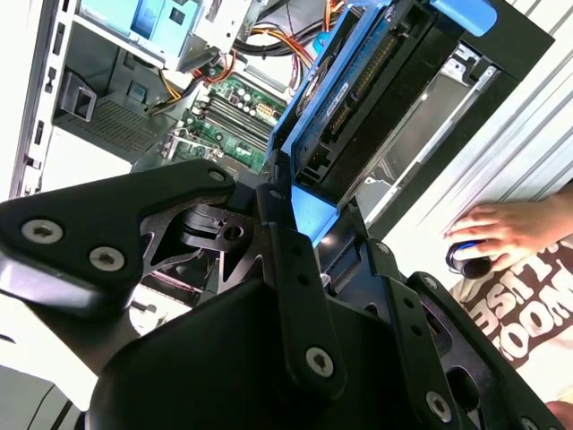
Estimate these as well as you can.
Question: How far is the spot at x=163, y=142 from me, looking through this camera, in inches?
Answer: 17.8 inches

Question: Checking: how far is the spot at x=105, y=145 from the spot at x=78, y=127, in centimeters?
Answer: 3.2 centimeters

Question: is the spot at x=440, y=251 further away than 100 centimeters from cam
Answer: no

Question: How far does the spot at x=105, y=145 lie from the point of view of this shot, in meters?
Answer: 0.356 meters

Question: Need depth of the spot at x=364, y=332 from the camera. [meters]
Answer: 0.087 meters

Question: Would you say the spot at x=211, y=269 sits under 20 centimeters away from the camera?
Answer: no

